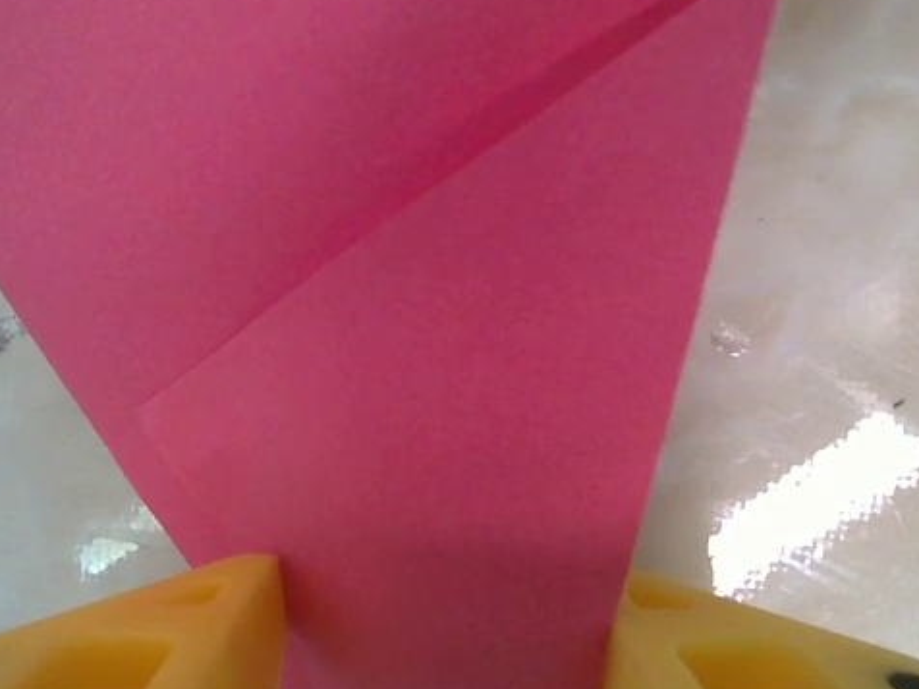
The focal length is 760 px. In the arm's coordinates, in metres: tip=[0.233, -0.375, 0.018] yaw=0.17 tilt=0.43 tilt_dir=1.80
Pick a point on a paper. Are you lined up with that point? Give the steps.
Paper: pixel (331, 151)
Where the gripper would land: (426, 594)
Gap right in the picture: about -0.011 m
Gap up in the picture: about 0.054 m
Picture right, in the arm's axes = (cos(yaw), sin(yaw)) = (cos(0.17), sin(0.17)) = (0.986, 0.169)
Picture up, in the arm's axes = (-sin(yaw), cos(yaw)) = (-0.169, 0.986)
Move = gap right * picture right + gap up * picture up = -0.011 * (0.986, 0.169) + 0.054 * (-0.169, 0.986) = (-0.020, 0.051) m
New position = tip + move = (0.233, -0.375) + (-0.020, 0.051) = (0.213, -0.324) m
Distance to move = sqrt((-0.020)^2 + 0.051^2) = 0.055 m
Lined up (within 0.02 m)? 0.055 >= 0.02, so no
